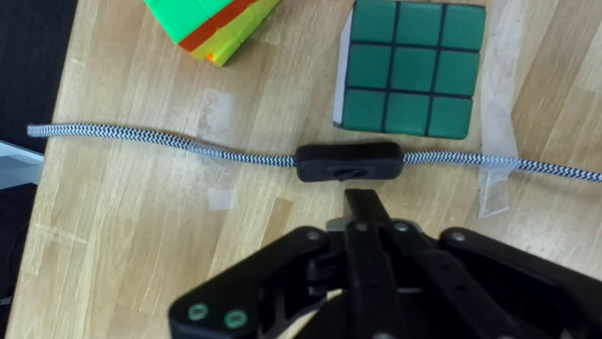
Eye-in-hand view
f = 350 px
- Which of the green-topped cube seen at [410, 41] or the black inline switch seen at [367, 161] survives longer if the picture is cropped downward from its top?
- the black inline switch
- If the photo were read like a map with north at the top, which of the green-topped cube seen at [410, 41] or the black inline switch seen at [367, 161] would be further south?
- the black inline switch
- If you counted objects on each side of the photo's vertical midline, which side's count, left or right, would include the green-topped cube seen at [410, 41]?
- right
